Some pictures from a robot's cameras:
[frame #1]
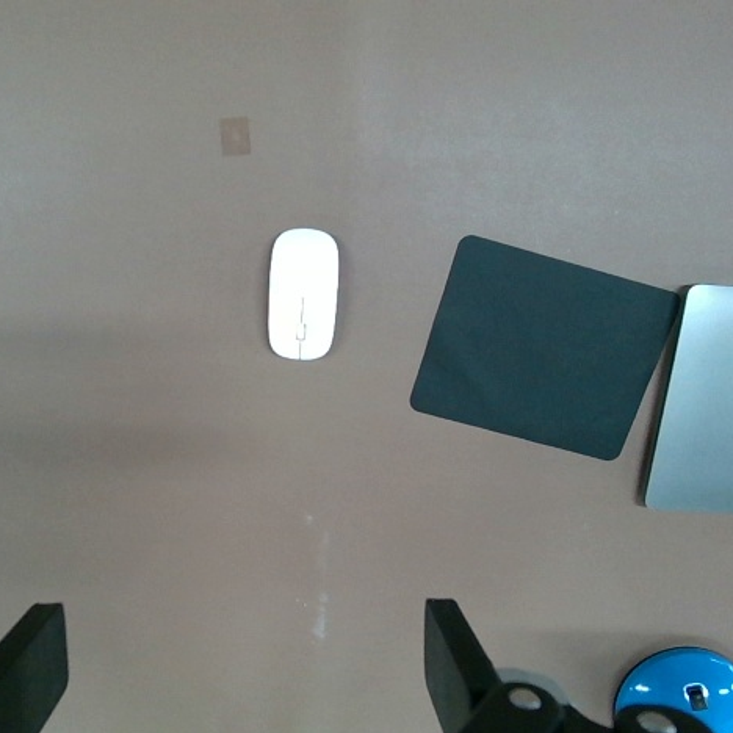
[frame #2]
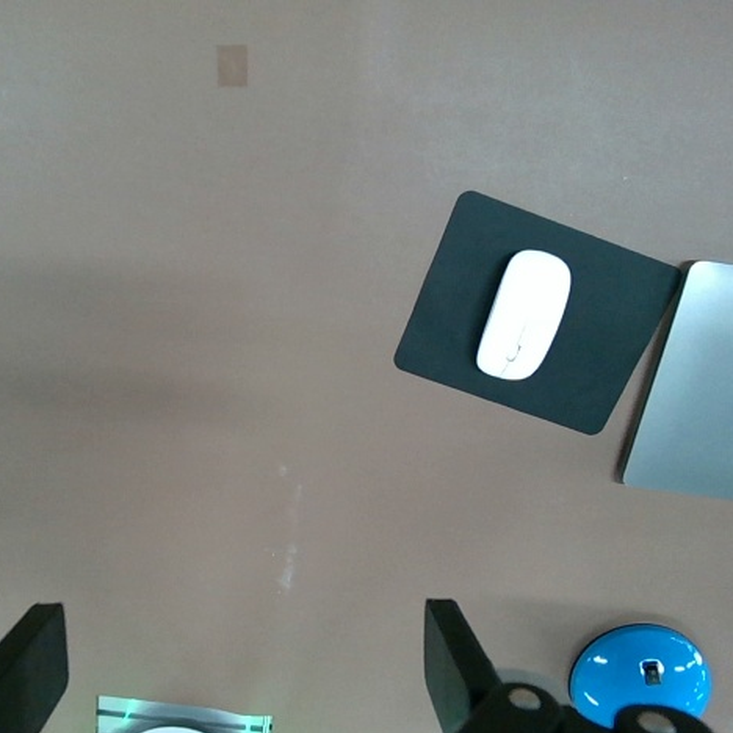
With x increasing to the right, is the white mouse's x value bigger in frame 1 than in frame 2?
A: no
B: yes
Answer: A
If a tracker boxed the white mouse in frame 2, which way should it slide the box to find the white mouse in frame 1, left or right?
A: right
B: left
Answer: B
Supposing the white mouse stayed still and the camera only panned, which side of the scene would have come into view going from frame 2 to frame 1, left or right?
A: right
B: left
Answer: A
